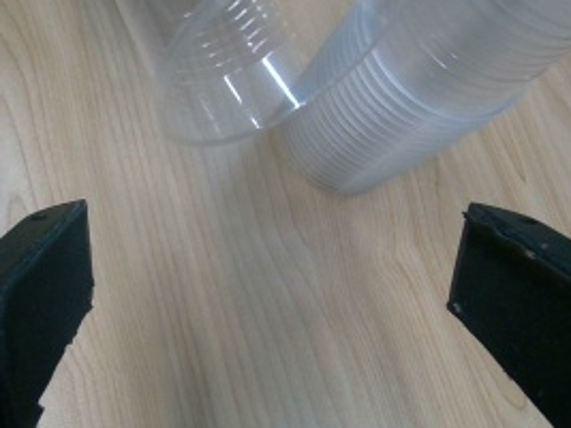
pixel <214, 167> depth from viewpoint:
9 in
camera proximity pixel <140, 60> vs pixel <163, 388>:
pixel <163, 388>
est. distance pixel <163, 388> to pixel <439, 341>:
6 in
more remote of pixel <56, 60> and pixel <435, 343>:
pixel <435, 343>
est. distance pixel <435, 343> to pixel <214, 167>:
6 in
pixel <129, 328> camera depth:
8 in
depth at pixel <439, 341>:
10 in
